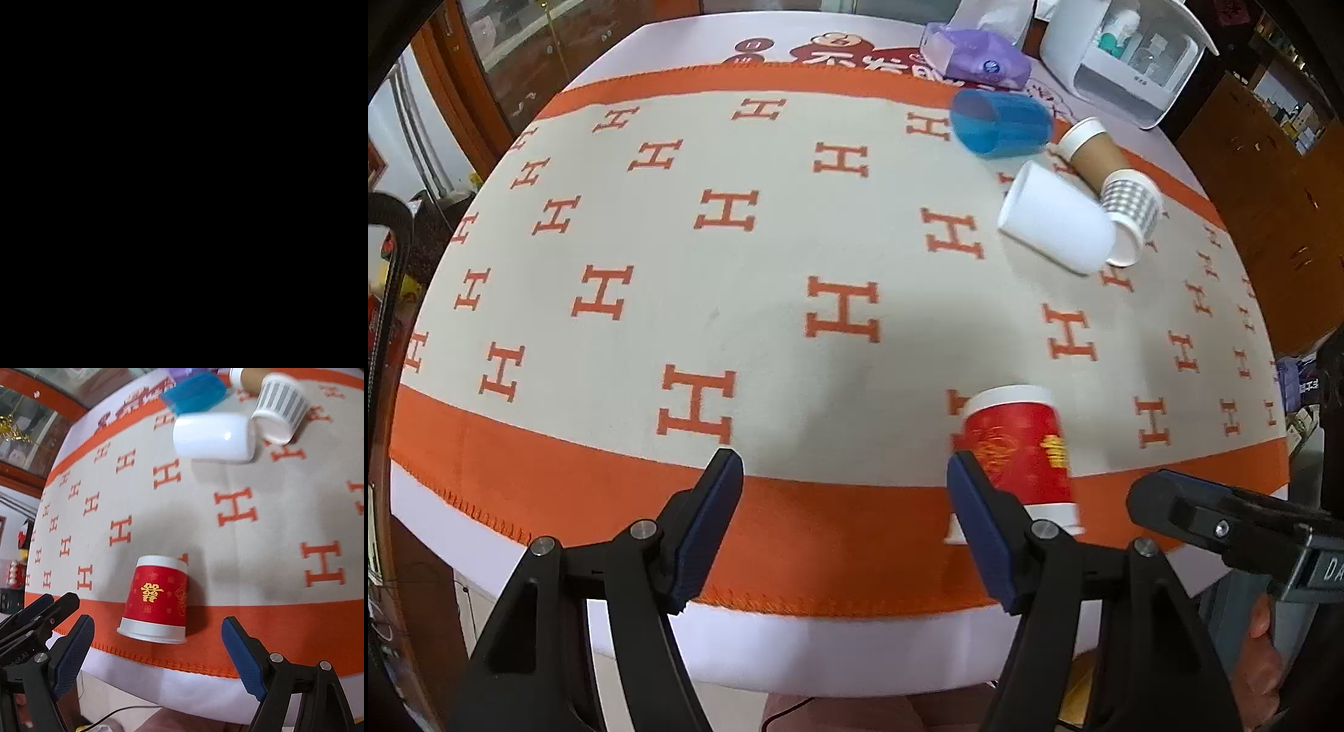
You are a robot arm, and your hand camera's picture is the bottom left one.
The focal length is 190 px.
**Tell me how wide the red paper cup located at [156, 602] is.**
2.3in

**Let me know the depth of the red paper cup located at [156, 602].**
6.6in

